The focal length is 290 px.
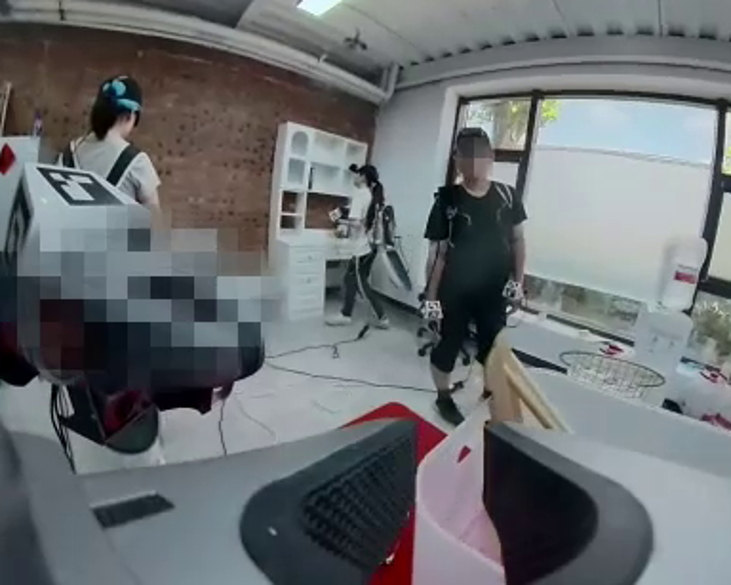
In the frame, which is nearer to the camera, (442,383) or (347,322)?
(442,383)

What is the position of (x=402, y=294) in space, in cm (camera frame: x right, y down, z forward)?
(47.3, 2.6, 374.4)

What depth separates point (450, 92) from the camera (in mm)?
2845

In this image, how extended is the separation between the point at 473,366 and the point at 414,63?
11.673 feet

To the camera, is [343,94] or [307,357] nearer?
[307,357]

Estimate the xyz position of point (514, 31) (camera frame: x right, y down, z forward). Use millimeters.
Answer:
(1171, -2381, 1776)

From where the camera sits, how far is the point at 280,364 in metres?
2.34

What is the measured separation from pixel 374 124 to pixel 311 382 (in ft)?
11.27

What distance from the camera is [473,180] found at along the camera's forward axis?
1295 millimetres

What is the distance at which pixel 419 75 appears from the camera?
291.8 centimetres

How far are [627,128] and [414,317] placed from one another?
3124mm

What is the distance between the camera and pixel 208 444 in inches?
57.96

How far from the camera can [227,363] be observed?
0.14 meters

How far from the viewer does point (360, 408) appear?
1.88 meters

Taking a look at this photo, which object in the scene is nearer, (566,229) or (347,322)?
(566,229)

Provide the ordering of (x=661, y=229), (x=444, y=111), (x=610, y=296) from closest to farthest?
1. (x=661, y=229)
2. (x=610, y=296)
3. (x=444, y=111)

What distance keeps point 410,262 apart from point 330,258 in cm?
100.2

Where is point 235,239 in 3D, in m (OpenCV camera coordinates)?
(-1.469, -0.572, 3.235)

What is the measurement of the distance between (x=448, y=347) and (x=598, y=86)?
9.007 ft

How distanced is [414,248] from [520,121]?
195.5 cm

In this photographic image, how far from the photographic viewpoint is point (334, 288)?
164.11 inches

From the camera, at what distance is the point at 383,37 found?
2.48m

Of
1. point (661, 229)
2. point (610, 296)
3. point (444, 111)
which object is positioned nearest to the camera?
point (661, 229)
